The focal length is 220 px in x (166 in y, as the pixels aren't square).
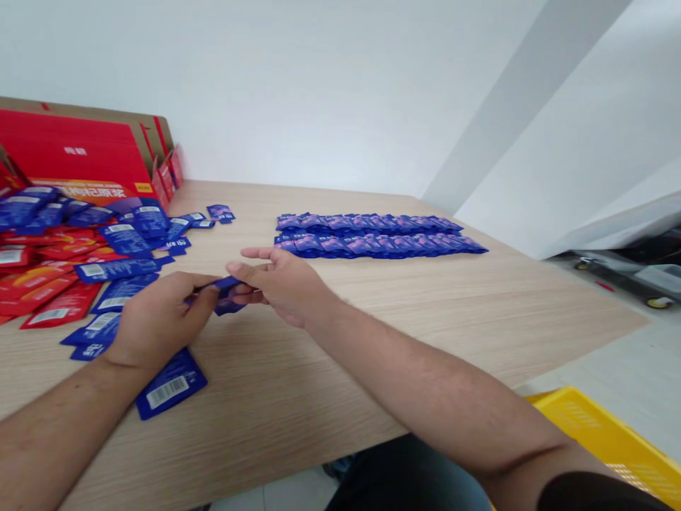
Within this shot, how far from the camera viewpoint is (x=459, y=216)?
1188 millimetres

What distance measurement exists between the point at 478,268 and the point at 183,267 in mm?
700

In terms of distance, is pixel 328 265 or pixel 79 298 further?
pixel 328 265

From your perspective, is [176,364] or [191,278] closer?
[191,278]

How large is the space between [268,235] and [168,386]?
17.28 inches

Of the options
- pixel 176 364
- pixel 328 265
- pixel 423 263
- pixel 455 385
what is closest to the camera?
pixel 455 385

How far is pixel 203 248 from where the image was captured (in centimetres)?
47.1

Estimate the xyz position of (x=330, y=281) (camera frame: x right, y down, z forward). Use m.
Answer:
(-0.023, 0.070, 0.453)

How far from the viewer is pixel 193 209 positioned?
0.617 meters

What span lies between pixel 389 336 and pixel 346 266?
311mm

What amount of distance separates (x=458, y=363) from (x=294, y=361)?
0.200 meters

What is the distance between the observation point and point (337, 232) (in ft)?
2.092

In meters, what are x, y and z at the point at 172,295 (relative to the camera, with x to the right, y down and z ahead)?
(-0.168, 0.053, 0.201)

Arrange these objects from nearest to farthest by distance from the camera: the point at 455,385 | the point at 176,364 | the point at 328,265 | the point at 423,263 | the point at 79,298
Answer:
1. the point at 455,385
2. the point at 176,364
3. the point at 79,298
4. the point at 328,265
5. the point at 423,263

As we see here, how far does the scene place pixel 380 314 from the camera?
0.411 meters

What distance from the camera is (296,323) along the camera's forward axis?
0.239 meters

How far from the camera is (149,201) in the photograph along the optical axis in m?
0.492

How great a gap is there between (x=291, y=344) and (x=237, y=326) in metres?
0.092

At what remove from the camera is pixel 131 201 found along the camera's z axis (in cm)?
47.8

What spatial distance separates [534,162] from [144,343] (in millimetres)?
1420

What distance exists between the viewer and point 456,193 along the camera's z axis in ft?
3.834

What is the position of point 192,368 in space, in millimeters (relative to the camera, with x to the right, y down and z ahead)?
(-182, 185, 250)

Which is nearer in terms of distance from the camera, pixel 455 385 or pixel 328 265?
pixel 455 385
